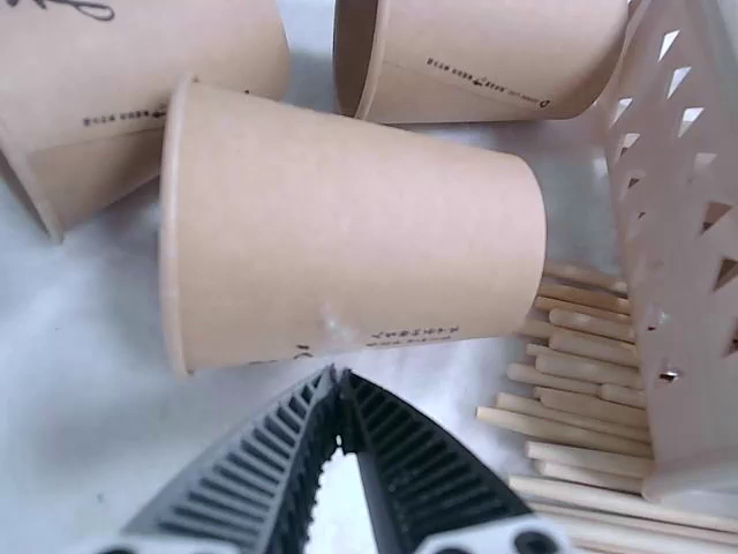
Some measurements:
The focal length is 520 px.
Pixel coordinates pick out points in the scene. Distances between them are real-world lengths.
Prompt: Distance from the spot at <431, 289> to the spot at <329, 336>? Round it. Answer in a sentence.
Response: That's roughly 1 in.

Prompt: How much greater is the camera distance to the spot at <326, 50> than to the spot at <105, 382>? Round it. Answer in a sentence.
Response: I'd say 2 in.

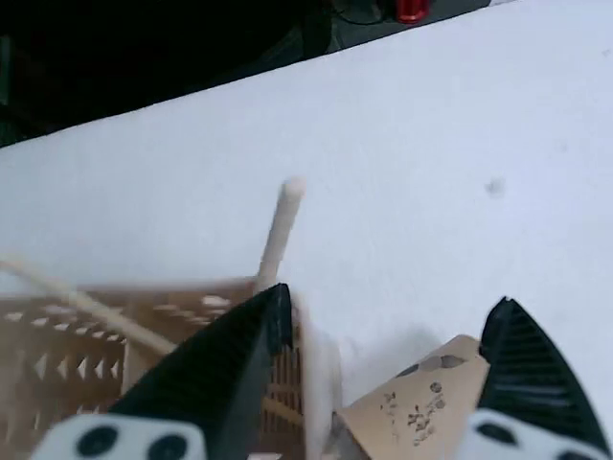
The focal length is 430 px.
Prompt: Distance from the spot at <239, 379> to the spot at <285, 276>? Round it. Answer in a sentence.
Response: That's roughly 9 in.

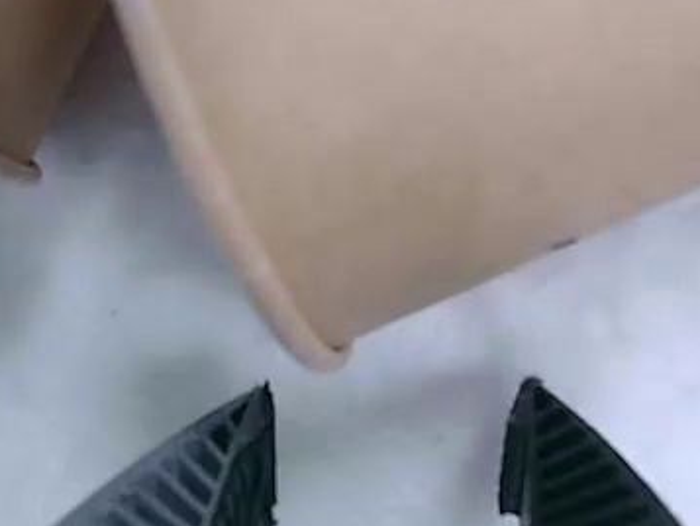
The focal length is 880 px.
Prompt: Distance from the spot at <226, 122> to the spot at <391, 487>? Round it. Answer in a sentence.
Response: That's roughly 3 in.

